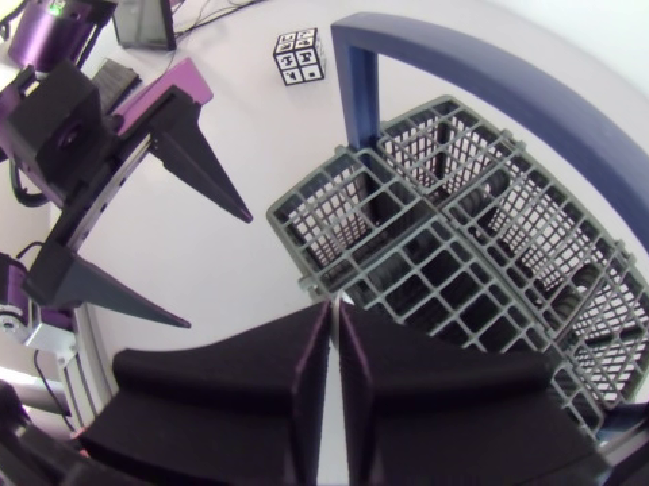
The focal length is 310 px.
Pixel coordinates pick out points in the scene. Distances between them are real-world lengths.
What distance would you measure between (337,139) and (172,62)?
54.1cm

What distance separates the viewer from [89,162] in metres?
0.126

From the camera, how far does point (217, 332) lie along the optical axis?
0.927ft

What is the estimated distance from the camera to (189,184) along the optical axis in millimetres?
193

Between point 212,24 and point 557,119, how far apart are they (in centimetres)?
87.2

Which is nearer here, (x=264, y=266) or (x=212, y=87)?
(x=264, y=266)

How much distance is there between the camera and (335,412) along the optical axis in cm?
22.8

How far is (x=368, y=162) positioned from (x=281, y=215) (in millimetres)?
57

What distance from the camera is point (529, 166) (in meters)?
0.154

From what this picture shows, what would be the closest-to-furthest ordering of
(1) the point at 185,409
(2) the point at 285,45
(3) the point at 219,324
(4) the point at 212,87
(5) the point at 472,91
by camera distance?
(1) the point at 185,409
(5) the point at 472,91
(3) the point at 219,324
(2) the point at 285,45
(4) the point at 212,87

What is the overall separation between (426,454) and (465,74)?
7.9cm

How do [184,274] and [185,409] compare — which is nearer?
[185,409]

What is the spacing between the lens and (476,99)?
0.322m

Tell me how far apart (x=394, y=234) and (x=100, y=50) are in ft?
6.971

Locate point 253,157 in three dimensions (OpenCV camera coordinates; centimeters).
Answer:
(-8.9, -10.5, 36.4)

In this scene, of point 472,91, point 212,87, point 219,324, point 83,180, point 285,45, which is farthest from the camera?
point 212,87

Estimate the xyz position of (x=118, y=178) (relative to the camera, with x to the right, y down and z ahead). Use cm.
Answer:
(-12.4, -3.7, 15.2)

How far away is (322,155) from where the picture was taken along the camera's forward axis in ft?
1.106

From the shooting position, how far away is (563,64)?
319 mm

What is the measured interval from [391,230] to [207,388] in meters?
0.127

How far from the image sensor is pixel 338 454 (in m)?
0.213

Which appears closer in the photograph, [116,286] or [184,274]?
[116,286]

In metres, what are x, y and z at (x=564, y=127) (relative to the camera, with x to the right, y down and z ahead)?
(0.048, -0.023, 0.045)
